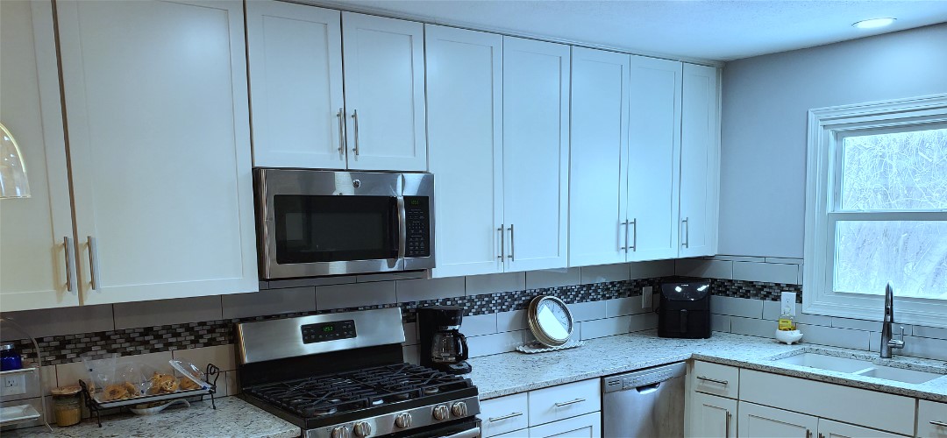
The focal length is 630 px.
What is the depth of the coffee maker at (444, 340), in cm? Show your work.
Opposite edges: (444, 306), (444, 372)
True size ≈ 28.7 cm
Apparent size = 372 − 306 = 66 px
Distance from the camera = focal length × true size / apparent size = 630 × 28.7 / 66 = 274.0 cm
